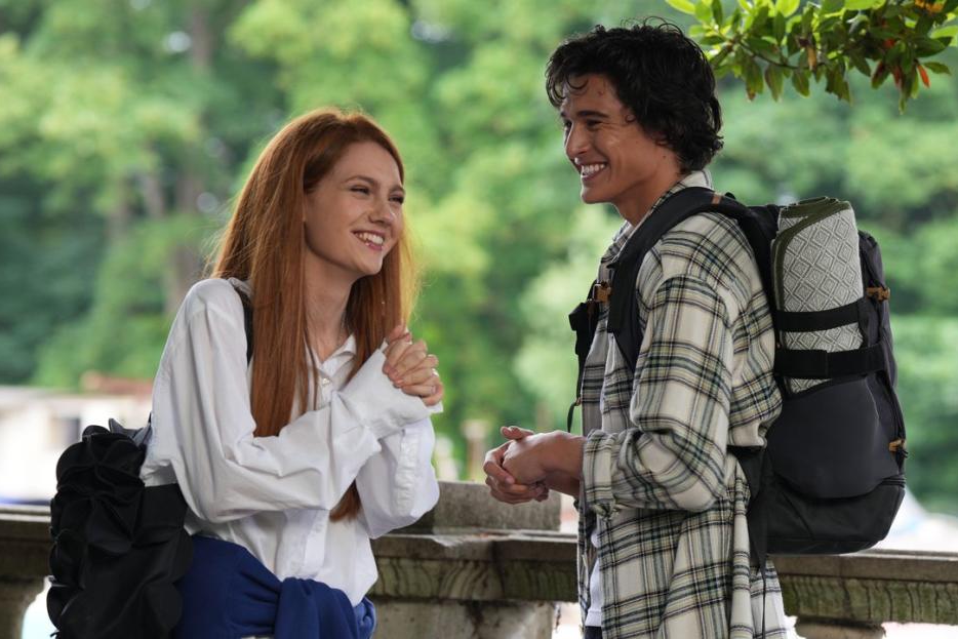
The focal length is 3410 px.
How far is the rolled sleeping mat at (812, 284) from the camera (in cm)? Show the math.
Endpoints: (816, 199), (826, 352)
Physical size ≈ 18.2 cm
Apparent size = √((826 − 816)² + (352 − 199)²) = 153 px
Depth = focal length × physical size / apparent size = 3410 × 18.2 / 153 = 405.6 cm
